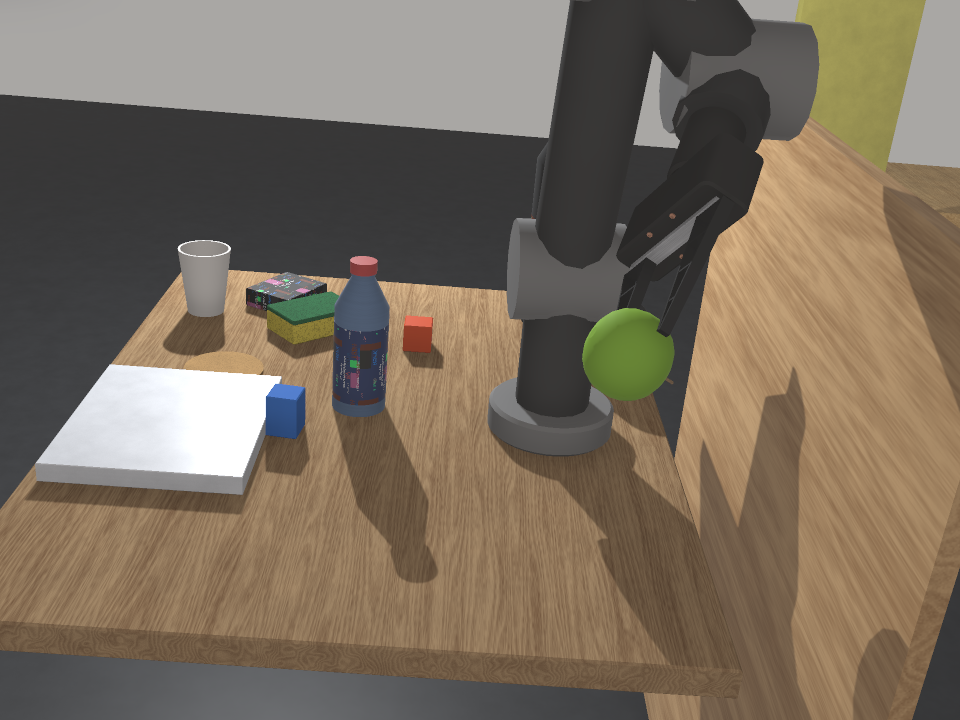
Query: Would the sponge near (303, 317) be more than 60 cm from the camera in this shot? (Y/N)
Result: Y
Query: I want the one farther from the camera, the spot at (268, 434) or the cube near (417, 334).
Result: cube near (417, 334)
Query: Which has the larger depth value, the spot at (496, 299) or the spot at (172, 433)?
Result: spot at (496, 299)
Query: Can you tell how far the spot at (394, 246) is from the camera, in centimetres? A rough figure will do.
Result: 398
